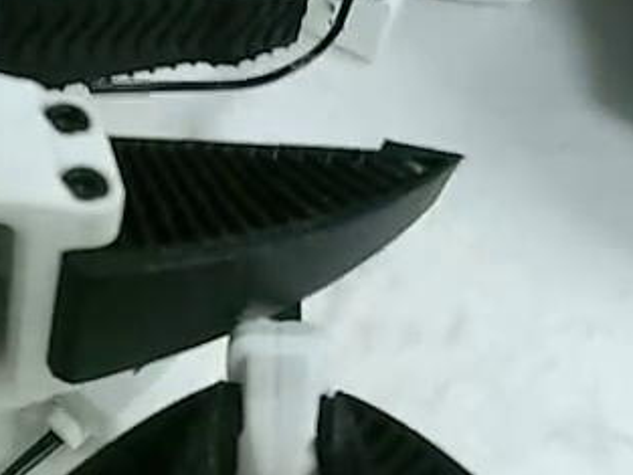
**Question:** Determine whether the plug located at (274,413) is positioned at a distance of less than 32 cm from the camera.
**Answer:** Yes.

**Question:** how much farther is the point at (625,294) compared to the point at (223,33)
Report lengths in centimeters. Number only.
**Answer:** 14.5

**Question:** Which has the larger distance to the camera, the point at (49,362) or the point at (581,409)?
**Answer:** point at (581,409)

